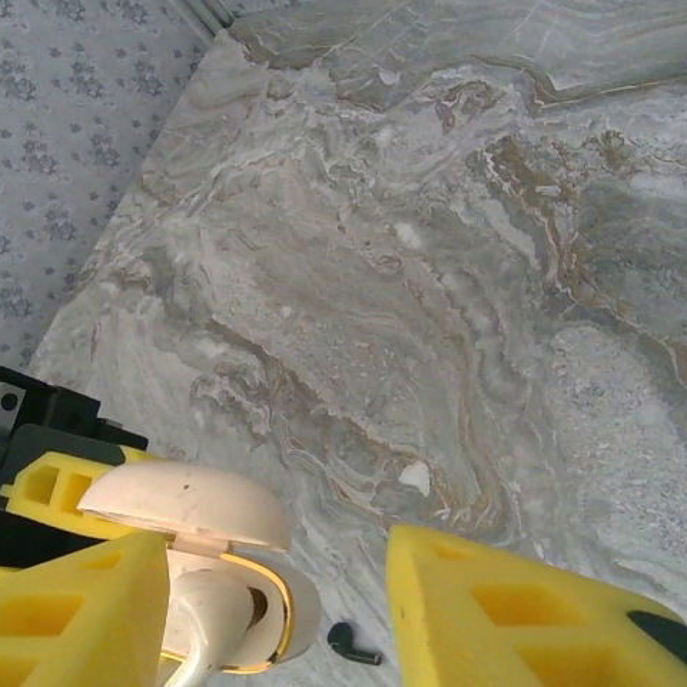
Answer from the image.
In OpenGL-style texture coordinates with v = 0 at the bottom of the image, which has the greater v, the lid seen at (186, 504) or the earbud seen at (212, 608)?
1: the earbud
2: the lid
2
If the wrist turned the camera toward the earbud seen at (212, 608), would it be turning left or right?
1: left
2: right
1
